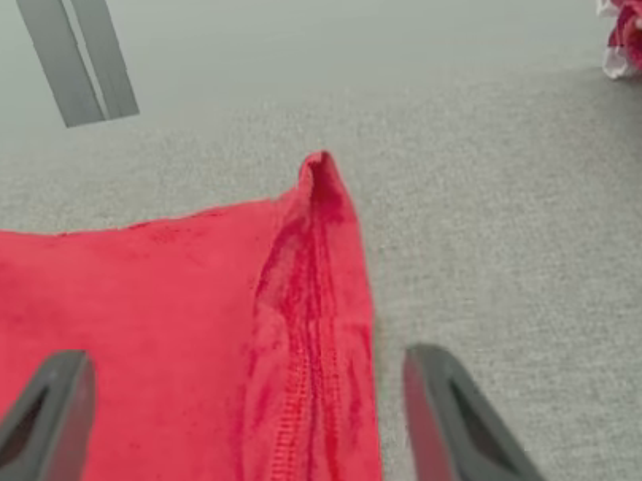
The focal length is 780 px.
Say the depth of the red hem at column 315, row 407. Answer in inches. About 8.4 in.
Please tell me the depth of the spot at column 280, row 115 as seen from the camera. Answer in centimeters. I'd say 40.0 cm.
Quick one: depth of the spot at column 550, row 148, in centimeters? Somewhere near 32.9 cm.
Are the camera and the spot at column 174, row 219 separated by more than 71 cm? Nope
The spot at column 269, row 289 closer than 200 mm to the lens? Nope
